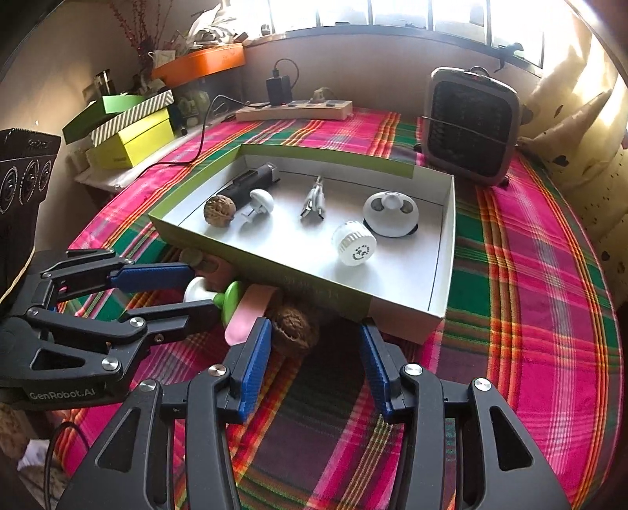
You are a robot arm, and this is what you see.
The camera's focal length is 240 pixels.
Query: How far is pixel [511, 309] from pixel [453, 336] (inches)?
Result: 2.4 inches
Query: Tell me whether pixel [130, 173] is closer to the camera than pixel [511, 309].
Result: no
Query: What is the depth separation between pixel [350, 247] and pixel [171, 121], the farther of the two (inches)?
Result: 15.0 inches
Query: Do you think pixel [376, 441] or pixel [453, 336] is closer to the camera?
Result: pixel [376, 441]
Query: What depth does the camera see pixel [398, 97] at (inches)?
Result: 17.2 inches
Query: Calculate the distance from pixel [130, 173] to pixel [171, 121]. [inches]
Result: 10.6 inches
